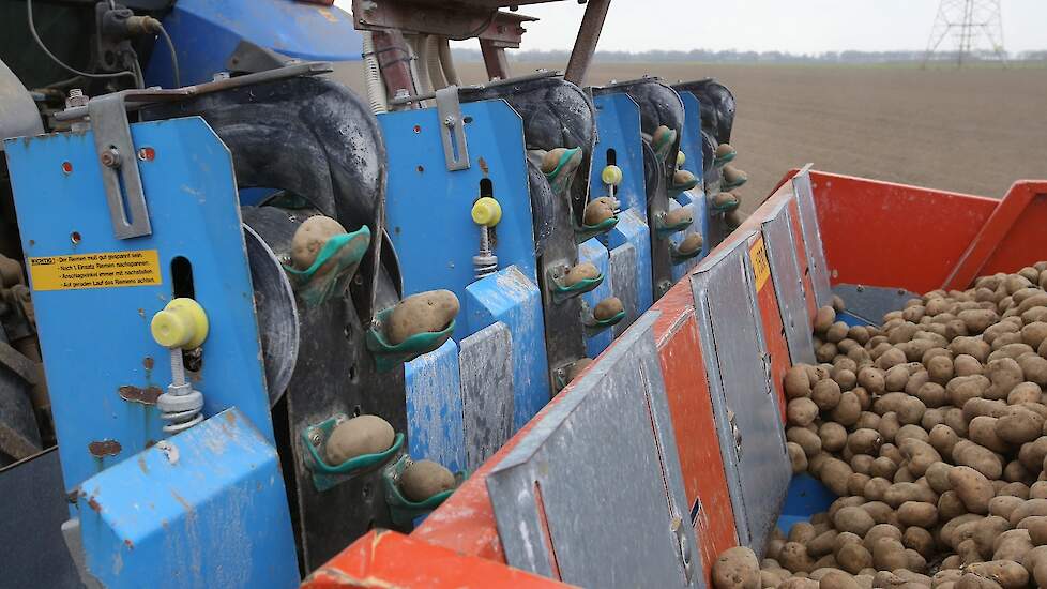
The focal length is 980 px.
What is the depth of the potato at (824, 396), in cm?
315.8
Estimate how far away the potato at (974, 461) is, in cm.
268.8
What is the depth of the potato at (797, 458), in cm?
298.0
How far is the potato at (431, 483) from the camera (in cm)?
186.7
